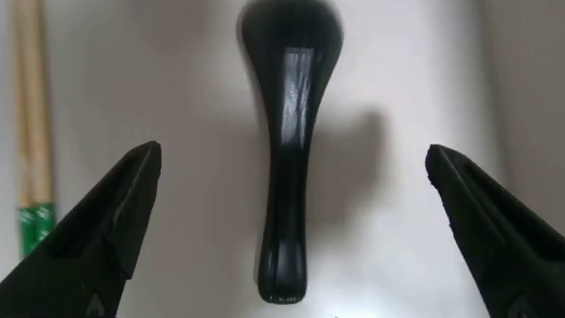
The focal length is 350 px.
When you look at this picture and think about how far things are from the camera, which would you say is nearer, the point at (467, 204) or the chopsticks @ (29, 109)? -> The point at (467, 204)
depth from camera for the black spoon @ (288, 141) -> 0.16 meters
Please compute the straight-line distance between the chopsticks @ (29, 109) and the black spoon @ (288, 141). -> 0.12 meters
